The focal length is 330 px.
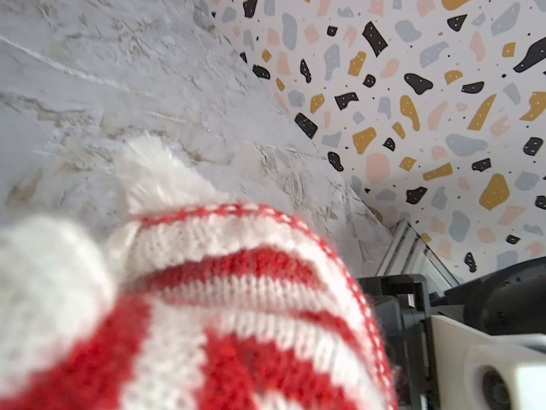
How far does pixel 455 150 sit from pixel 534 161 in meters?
0.116

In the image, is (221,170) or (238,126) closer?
(221,170)

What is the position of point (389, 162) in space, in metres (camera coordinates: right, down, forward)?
(0.234, -0.075, 0.729)

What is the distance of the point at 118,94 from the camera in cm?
45.7

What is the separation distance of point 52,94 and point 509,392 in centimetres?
49.2

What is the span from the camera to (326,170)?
2.201ft

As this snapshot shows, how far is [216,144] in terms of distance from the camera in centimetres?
52.3

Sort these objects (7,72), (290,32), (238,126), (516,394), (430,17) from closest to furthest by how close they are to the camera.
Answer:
(516,394) → (7,72) → (238,126) → (430,17) → (290,32)

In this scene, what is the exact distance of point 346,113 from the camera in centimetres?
72.9

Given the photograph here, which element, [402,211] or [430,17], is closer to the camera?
[430,17]

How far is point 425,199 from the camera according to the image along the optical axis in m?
0.725

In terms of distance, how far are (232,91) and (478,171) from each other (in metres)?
0.473

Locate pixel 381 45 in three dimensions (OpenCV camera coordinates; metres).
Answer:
(0.190, -0.263, 0.664)

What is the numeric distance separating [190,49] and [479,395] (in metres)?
0.618

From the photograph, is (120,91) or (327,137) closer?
(120,91)

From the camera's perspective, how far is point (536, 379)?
5.10 inches

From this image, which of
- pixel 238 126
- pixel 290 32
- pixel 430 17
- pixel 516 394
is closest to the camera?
pixel 516 394

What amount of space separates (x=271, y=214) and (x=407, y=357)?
151 millimetres

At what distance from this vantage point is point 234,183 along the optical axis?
50.3 centimetres

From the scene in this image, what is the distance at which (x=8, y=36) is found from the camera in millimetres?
402

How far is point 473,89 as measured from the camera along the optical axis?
2.072 feet

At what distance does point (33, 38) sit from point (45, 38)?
15 millimetres

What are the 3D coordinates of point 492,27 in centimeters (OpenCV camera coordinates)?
(33.5, -25.2, 59.7)
